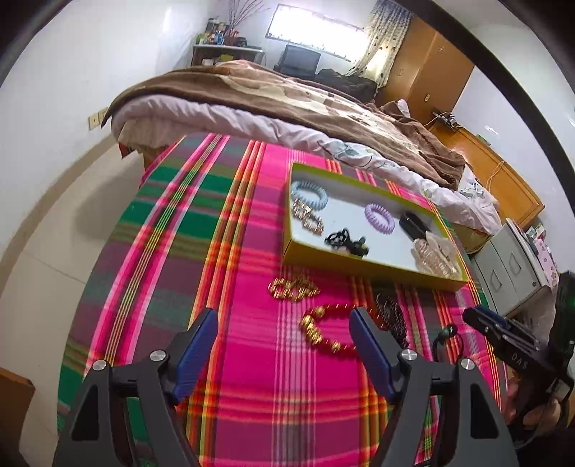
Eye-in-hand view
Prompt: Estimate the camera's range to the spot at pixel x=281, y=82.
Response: about 1.020m

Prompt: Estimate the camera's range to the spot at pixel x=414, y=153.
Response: about 0.971m

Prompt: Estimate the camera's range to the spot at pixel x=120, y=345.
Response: about 0.119m

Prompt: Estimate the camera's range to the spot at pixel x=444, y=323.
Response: about 0.222m

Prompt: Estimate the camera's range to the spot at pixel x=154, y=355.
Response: about 0.069m

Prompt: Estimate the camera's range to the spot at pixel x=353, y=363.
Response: about 0.166m

